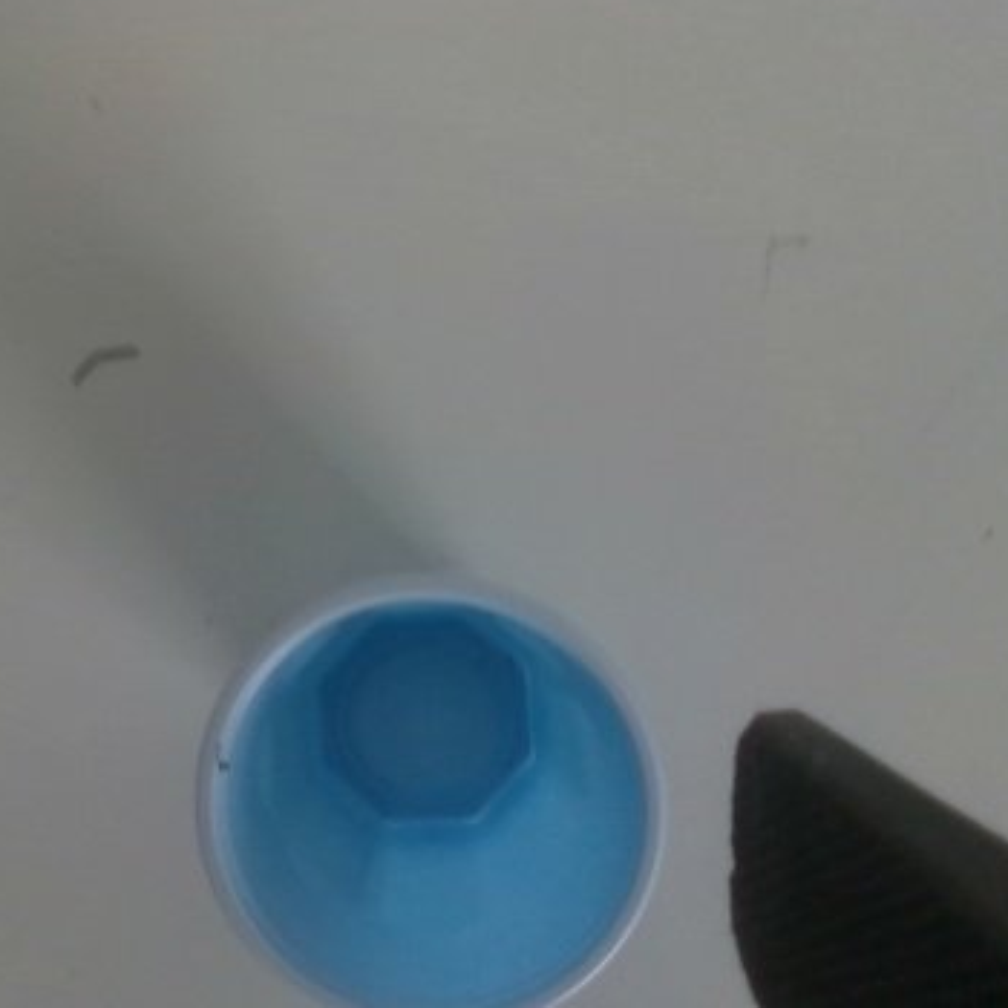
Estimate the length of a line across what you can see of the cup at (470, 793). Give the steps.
Physical span ≈ 7.8 cm
Edges: (200, 793), (660, 793)
Apparent span = 660 - 200 = 460 px
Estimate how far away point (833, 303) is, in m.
0.275
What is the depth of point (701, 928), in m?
0.271
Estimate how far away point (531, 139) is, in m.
0.282
